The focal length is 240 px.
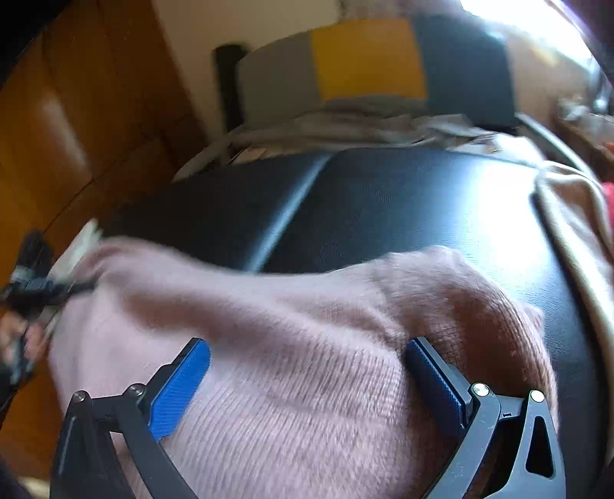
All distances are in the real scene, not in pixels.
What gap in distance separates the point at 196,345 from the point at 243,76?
3.727ft

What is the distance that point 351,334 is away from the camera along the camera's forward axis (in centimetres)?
11.5

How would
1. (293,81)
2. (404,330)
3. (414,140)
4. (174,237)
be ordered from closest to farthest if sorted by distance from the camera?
(404,330), (174,237), (414,140), (293,81)

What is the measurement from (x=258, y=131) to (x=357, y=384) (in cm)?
91.9

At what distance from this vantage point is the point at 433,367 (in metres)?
0.082

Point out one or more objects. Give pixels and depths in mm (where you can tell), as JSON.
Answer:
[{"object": "beige cloth", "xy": [571, 215]}, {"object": "grey cloth", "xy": [345, 126], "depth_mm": 596}]

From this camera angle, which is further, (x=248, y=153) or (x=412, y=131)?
(x=248, y=153)

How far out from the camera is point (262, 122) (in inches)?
34.66

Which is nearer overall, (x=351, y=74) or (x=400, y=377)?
(x=400, y=377)

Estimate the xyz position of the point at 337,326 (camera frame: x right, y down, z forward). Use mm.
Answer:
(15, 32, 119)

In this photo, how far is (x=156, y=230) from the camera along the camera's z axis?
1.036 ft

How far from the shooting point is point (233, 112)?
37.28 inches

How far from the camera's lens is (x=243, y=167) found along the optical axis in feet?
1.262

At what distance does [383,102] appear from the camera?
0.564 meters

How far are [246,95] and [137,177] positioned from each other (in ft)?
2.217

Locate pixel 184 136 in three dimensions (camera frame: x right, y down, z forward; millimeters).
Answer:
(-746, -772, 1120)

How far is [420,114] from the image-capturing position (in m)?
0.567

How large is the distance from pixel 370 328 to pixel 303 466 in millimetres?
76
